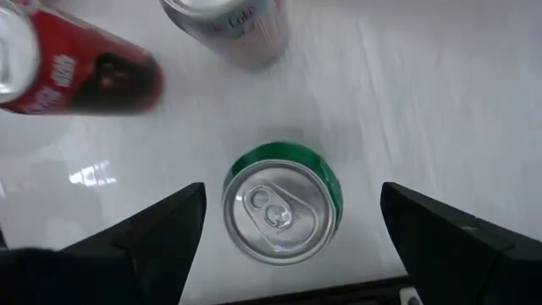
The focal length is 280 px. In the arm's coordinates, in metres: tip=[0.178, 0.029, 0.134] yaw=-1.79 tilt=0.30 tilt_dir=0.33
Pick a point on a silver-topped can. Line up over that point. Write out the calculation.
Silver-topped can: pixel (283, 194)
Going straight down, the gripper lands at: (302, 181)
Gap right in the image: about -0.011 m
Gap up in the image: about -0.007 m
Image right, in the arm's axes = (cos(yaw), sin(yaw)) = (cos(-1.79), sin(-1.79)) = (-0.217, -0.976)
Image up, in the arm's axes = (-sin(yaw), cos(yaw)) = (0.976, -0.217)
Move = gap right * image right + gap up * image up = -0.011 * (-0.217, -0.976) + (-0.007) * (0.976, -0.217) = (-0.004, 0.012) m
New position = tip + move = (0.178, 0.029) + (-0.004, 0.012) = (0.174, 0.041) m
Distance to move = sqrt((-0.004)^2 + 0.012^2) = 0.013 m
Lined up before the move (within 0.02 m)? 0.013 < 0.02, so yes
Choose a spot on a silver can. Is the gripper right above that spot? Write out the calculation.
Silver can: pixel (240, 26)
Going straight down, the gripper lands at: (302, 181)
Gap right in the image: about -0.031 m
Gap up in the image: about 0.077 m
Image right, in the arm's axes = (cos(yaw), sin(yaw)) = (cos(-1.79), sin(-1.79)) = (-0.217, -0.976)
Image up, in the arm's axes = (-sin(yaw), cos(yaw)) = (0.976, -0.217)
Move = gap right * image right + gap up * image up = -0.031 * (-0.217, -0.976) + 0.077 * (0.976, -0.217) = (0.082, 0.014) m
New position = tip + move = (0.178, 0.029) + (0.082, 0.014) = (0.260, 0.043) m
Distance to move = sqrt(0.082^2 + 0.014^2) = 0.083 m
Lined up (within 0.02 m)? 0.083 >= 0.02, so no
